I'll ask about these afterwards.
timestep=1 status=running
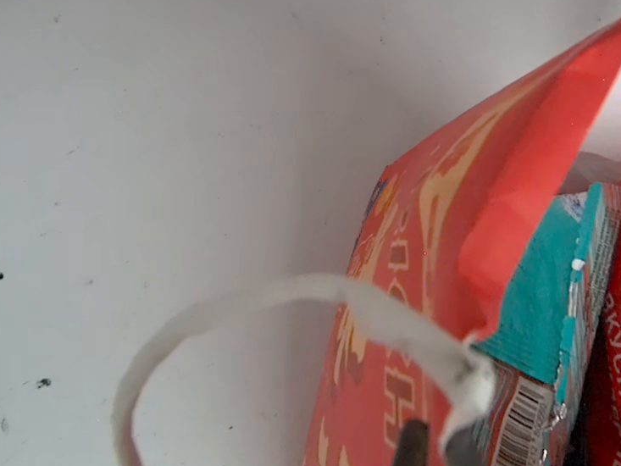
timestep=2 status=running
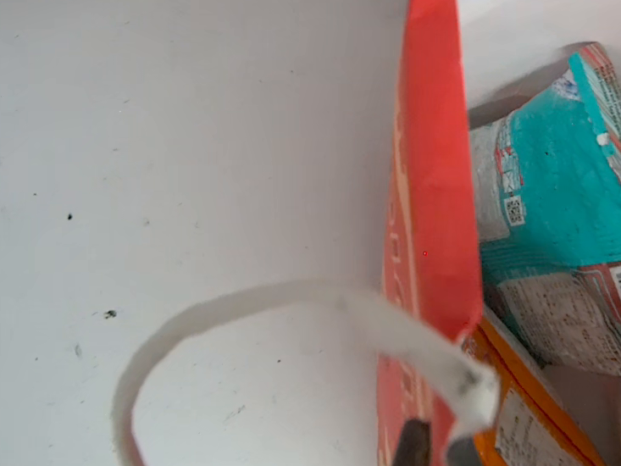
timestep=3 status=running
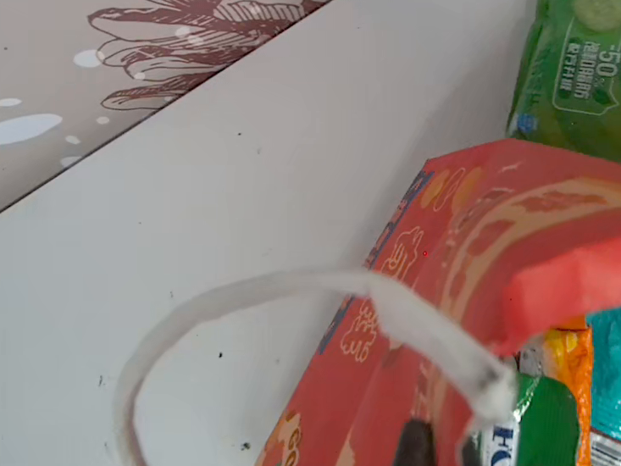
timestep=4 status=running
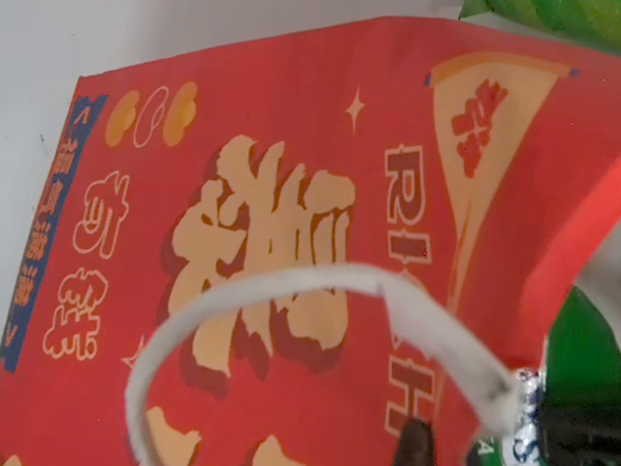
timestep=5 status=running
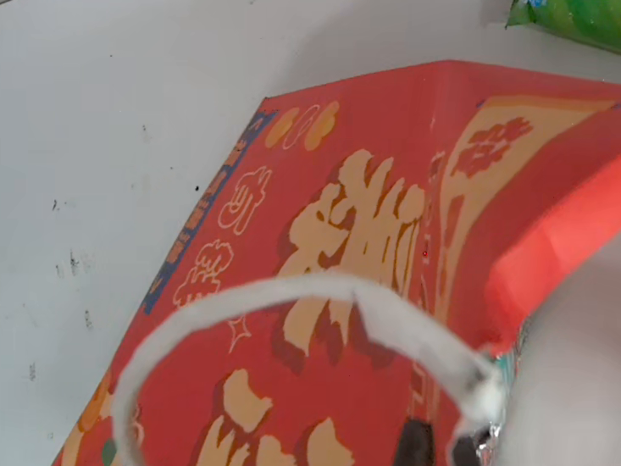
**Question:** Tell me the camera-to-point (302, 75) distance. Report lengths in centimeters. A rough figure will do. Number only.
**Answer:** 41

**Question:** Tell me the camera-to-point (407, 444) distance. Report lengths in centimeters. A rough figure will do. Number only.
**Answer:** 9

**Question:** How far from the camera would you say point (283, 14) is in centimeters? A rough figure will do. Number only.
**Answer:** 42

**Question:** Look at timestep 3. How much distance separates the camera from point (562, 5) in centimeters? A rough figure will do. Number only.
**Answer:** 32

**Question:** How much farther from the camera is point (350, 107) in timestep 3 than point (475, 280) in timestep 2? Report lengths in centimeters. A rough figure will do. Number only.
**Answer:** 34

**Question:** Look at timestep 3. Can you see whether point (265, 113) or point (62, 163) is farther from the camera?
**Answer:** point (62, 163)

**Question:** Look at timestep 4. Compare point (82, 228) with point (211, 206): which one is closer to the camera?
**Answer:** point (211, 206)

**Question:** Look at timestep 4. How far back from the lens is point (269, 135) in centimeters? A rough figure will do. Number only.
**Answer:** 15

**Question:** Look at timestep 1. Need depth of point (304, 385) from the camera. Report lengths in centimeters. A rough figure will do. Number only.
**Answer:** 34

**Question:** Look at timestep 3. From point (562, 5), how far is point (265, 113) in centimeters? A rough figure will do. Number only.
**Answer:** 24

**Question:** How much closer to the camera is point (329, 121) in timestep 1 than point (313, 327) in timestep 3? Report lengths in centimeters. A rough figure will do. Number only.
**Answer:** 6

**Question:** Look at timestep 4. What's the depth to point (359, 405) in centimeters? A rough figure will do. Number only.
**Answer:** 11

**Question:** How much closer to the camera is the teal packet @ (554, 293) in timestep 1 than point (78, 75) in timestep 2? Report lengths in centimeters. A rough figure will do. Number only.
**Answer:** 15

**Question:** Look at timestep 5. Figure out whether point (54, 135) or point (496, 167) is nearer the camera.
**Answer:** point (496, 167)

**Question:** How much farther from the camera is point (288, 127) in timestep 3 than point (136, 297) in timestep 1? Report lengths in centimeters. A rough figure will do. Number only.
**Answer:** 10

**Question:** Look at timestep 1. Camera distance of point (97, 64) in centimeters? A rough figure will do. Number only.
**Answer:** 36

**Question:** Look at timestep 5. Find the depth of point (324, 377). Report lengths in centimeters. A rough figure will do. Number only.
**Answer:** 14

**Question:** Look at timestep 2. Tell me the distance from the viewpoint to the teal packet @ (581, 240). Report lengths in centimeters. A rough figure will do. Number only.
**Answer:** 19

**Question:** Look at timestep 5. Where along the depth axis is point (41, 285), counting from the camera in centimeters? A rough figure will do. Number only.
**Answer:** 42

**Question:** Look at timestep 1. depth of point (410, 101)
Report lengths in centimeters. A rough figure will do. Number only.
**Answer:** 34

